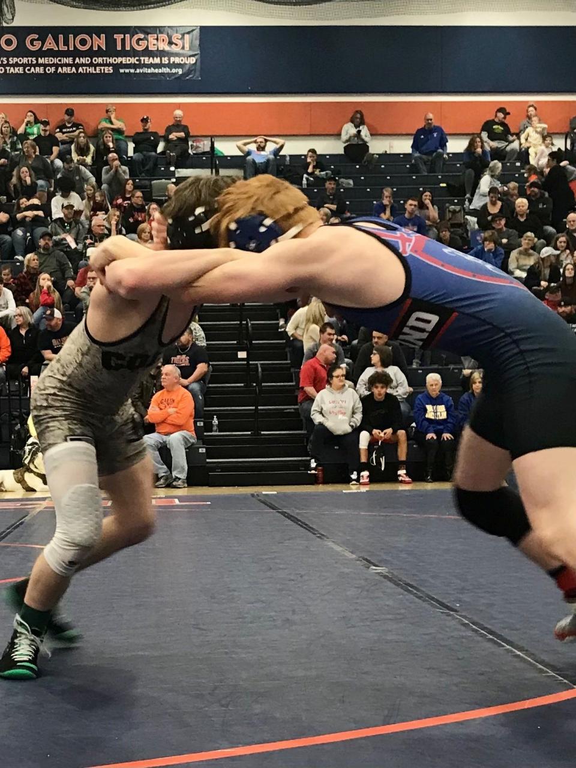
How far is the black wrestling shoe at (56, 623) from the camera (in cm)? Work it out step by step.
Opposite edges: (12, 583), (72, 646)
Physical span across the view: about 27.9 cm
Span in pixels = sqrt((72 - 12)^2 + (646 - 583)^2) = 87 px
Focal length: about 1040 px
Depth = focal length * physical span / span in pixels = 1040 * 27.9 / 87 = 333.5 cm
